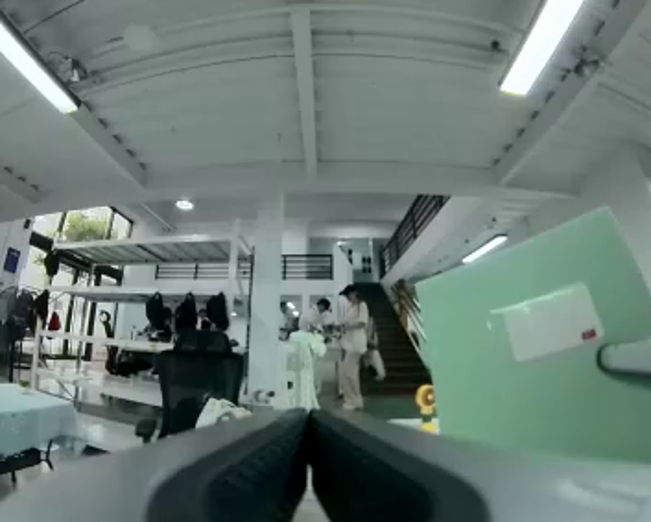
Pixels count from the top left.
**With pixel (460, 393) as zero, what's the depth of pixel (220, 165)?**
About 8.0 ft further away.

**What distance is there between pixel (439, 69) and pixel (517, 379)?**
approx 7.1 ft

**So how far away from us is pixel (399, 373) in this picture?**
About 14.3 ft.

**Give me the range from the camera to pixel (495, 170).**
8.8 ft, roughly.

